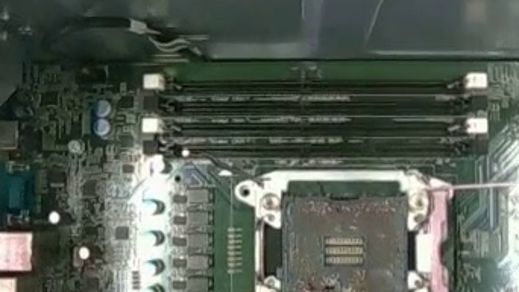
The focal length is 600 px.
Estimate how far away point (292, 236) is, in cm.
28.4
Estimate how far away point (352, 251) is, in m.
0.284
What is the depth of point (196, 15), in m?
0.227
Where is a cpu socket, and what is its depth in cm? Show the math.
Position in the image: (351, 241)
Endpoints: (255, 250), (439, 250)
Apparent size = 439 - 255 = 184 px
Real size: about 8.6 cm
Distance = focal length * real size / apparent size = 600 * 8.6 / 184 = 28.0 cm
